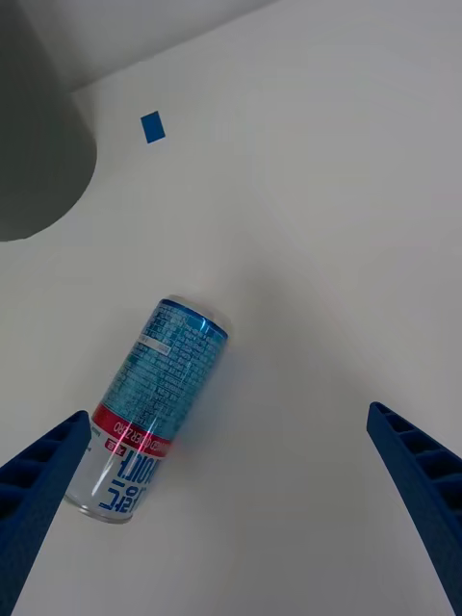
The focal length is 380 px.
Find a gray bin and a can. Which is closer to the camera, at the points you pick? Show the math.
Gray bin: at (33, 145), depth: about 29.1 cm
Can: at (155, 409), depth: about 22.2 cm
Depths: 22.2 < 29.1
Answer: can
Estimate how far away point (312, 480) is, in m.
0.235
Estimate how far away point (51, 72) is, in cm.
30.1
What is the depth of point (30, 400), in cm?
29.4
